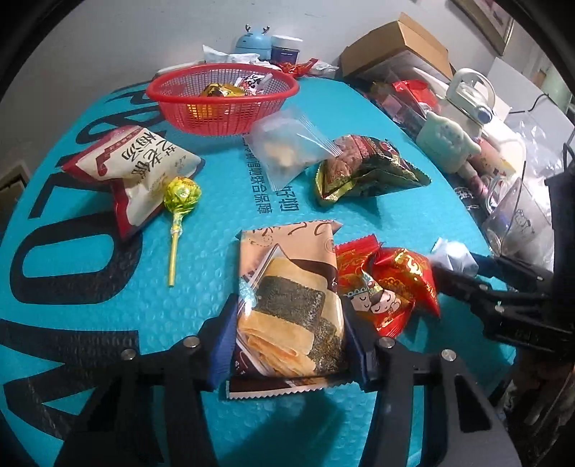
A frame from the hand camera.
* **the brown seaweed-roll snack packet near (287, 287) camera range (inches):** 4.3
* **farther from viewpoint the green lollipop near (179, 200) vs the white-and-red packet near (132, 168):** green lollipop
* **Euclidean the brown seaweed-roll snack packet near (287, 287)–the green-gold packet near (366, 168) (inches):** 4.6
* **point (441, 133) depth from viewpoint (inches):** 9.4
* **farther from viewpoint point (143, 190) vs the green-gold packet near (366, 168):** green-gold packet near (366, 168)
